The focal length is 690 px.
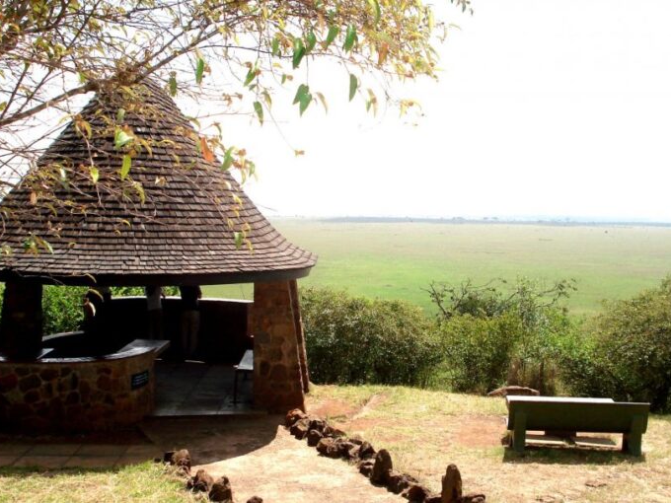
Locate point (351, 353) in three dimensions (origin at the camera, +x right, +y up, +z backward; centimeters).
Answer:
(32, -199, -1344)

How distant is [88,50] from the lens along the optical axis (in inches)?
182

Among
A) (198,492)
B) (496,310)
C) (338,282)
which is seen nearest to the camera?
(198,492)

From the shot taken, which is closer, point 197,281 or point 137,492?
point 137,492

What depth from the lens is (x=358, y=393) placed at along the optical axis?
10.7 metres

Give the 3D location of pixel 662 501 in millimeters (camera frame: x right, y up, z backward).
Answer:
(2900, -2218, -6009)

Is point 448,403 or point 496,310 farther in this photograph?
point 496,310

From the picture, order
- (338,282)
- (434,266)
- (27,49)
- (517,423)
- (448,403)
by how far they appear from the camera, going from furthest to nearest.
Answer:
(434,266) → (338,282) → (448,403) → (517,423) → (27,49)

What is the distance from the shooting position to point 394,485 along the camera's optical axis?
19.9ft

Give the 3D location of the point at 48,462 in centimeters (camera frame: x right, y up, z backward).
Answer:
(-281, -207, -689)

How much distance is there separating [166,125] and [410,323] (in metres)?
6.79

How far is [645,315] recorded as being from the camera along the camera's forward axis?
37.2ft

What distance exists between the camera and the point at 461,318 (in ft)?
50.7

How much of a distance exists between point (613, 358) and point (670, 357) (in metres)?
1.06

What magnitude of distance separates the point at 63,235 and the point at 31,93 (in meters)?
4.25

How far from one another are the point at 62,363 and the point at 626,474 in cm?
620

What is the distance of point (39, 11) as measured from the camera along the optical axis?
438cm

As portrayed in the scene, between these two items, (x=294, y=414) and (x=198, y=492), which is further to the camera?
(x=294, y=414)

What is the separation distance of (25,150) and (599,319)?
1159cm

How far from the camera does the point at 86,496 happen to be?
229 inches

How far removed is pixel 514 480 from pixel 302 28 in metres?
4.63

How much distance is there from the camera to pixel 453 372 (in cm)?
1427

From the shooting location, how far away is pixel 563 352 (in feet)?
41.7
